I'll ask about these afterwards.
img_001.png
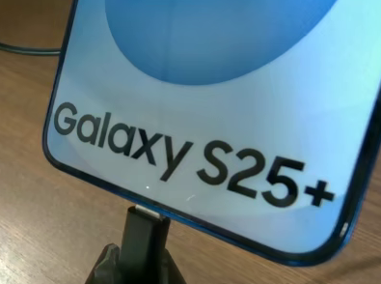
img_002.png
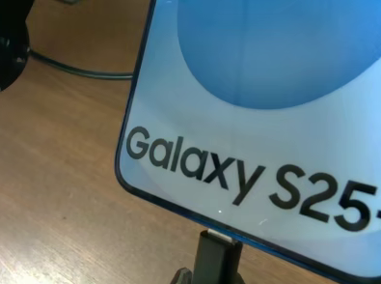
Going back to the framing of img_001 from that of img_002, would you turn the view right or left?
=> right
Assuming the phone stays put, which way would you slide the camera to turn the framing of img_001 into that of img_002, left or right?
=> left
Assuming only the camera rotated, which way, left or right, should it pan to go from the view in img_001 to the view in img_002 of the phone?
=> left
